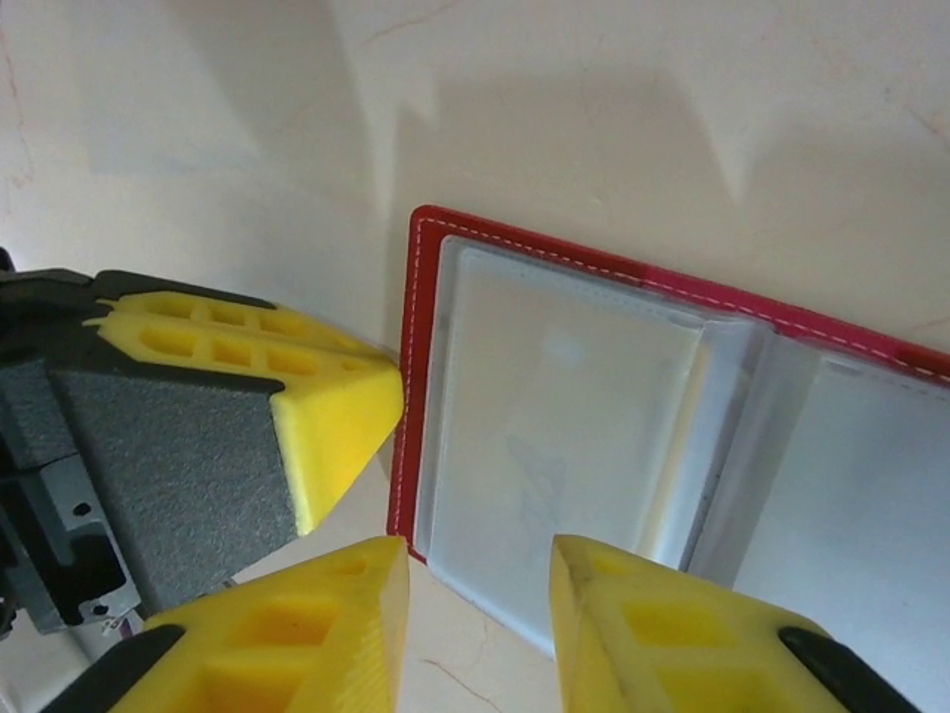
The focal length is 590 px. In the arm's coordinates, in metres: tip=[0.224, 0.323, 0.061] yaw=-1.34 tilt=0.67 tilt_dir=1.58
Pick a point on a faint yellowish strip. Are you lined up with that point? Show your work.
Faint yellowish strip: pixel (676, 446)
Spot straight below the gripper: (591, 470)
Offset right in the picture ≈ 0.017 m
Offset up in the picture ≈ 0.011 m
Picture right, in the arm's axes = (cos(yaw), sin(yaw)) = (cos(-1.34), sin(-1.34)) = (0.229, -0.973)
Picture up, in the arm's axes = (-sin(yaw), cos(yaw)) = (0.973, 0.229)
Move = offset right * picture right + offset up * picture up = 0.017 * (0.229, -0.973) + 0.011 * (0.973, 0.229) = (0.015, -0.014) m
New position = tip + move = (0.224, 0.323) + (0.015, -0.014) = (0.239, 0.309) m
Distance to move = sqrt(0.015^2 + (-0.014)^2) = 0.021 m
Lined up (within 0.02 m)? 0.021 >= 0.02, so no
